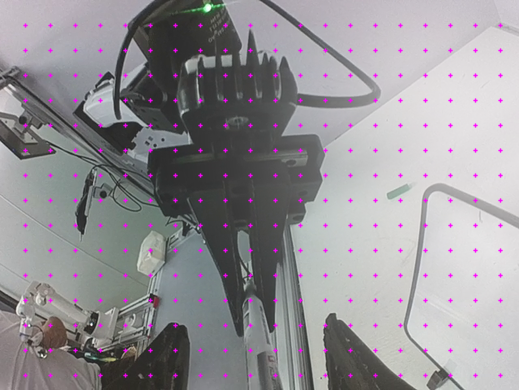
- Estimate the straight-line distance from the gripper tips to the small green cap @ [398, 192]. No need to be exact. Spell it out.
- Forty-two centimetres
